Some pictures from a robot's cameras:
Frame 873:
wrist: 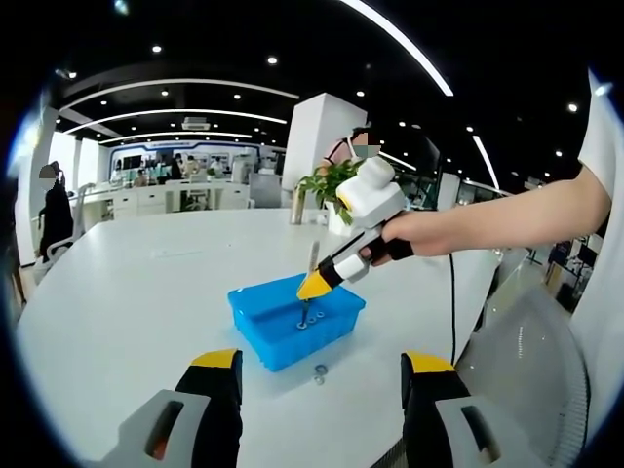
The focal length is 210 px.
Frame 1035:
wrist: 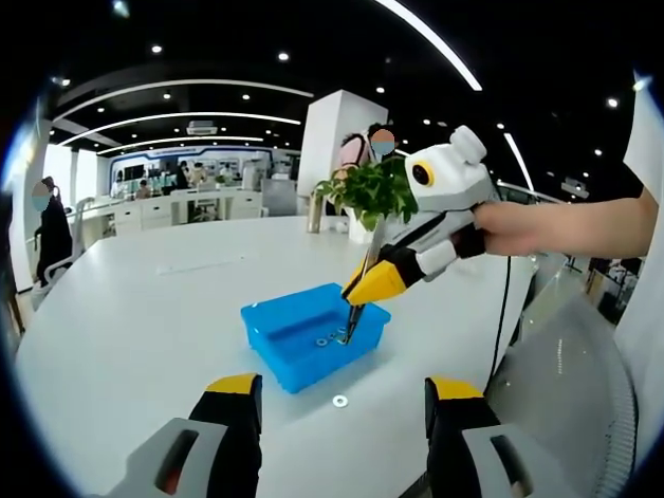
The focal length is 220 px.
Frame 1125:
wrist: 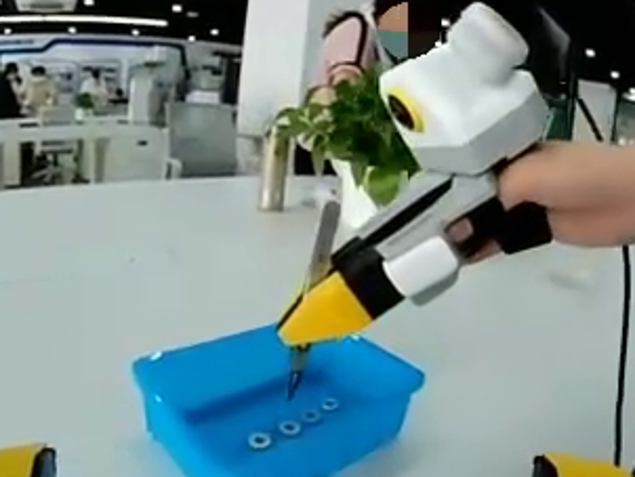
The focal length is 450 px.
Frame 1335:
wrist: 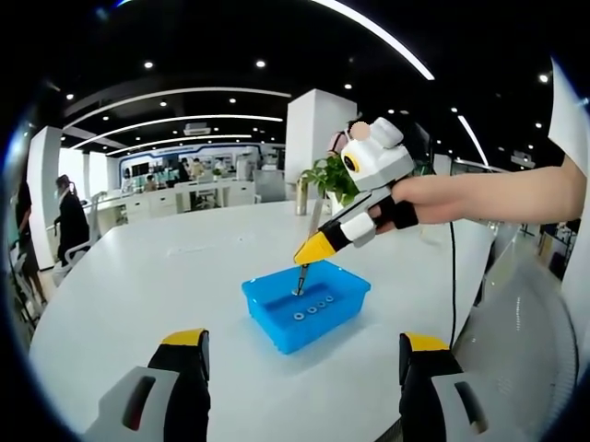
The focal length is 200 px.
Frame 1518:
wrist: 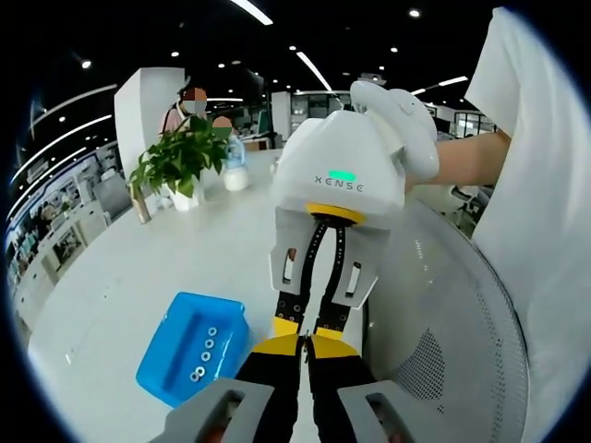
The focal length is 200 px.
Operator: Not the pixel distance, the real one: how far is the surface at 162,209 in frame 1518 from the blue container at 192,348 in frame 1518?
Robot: Roughly 27.8 in in a straight line.
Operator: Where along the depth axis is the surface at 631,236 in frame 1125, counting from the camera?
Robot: The camera is 7.9 in from the surface at 631,236 in frame 1125.
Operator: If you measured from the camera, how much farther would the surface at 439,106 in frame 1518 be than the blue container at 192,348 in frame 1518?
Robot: 132.3 in more distance.
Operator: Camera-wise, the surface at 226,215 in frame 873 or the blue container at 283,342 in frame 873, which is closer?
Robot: The blue container at 283,342 in frame 873 is closer.
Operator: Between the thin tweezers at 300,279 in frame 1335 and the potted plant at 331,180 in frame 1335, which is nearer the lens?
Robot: It looks like the thin tweezers is nearer.
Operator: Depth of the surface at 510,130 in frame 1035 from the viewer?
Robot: Maybe 93.2 in.
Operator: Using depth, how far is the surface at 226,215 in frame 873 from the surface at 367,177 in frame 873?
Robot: It's about 33.6 in.
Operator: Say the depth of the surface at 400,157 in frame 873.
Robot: 177.2 in or so.
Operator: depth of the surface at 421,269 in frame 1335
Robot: It's roughly 17.9 in from the lens.
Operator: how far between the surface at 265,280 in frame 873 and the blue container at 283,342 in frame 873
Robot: approx 9.6 in
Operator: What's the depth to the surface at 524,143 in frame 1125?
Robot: About 8.0 in.
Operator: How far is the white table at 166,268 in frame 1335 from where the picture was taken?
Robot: I'd estimate 15.7 in.
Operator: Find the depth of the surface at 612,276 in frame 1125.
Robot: That's 29.4 in.
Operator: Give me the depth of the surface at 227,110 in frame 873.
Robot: It's about 133.4 in away.
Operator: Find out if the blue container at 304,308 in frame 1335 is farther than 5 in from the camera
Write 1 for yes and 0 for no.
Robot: 1
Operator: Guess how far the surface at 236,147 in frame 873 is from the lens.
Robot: The depth is 172.4 in.
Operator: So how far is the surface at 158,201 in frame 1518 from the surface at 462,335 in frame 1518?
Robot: Just about 45.3 in.
